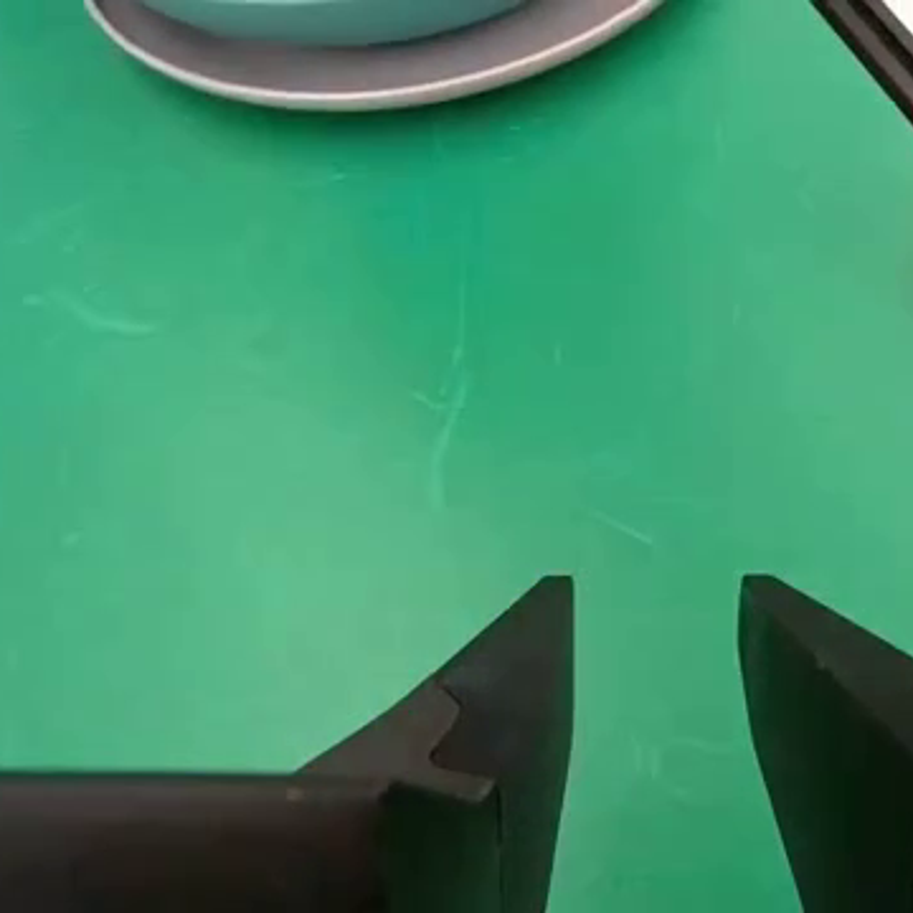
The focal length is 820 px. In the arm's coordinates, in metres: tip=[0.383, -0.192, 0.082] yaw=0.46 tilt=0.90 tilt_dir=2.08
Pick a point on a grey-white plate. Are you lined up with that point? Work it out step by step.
Grey-white plate: pixel (455, 64)
Where the gripper would land, going straight down: (646, 754)
Error right in the picture ≈ -0.054 m
Error up in the picture ≈ 0.212 m
Picture right, in the arm's axes = (cos(yaw), sin(yaw)) = (cos(0.46), sin(0.46)) = (0.896, 0.444)
Picture up, in the arm's axes = (-sin(yaw), cos(yaw)) = (-0.444, 0.896)
Move = error right × picture right + error up × picture up = -0.054 × (0.896, 0.444) + 0.212 × (-0.444, 0.896) = (-0.143, 0.166) m
New position = tip + move = (0.383, -0.192) + (-0.143, 0.166) = (0.240, -0.026) m
Distance to move = √((-0.143)² + 0.166²) = 0.219 m
Lined up (within 0.02 m)? 0.219 ≥ 0.02, so no
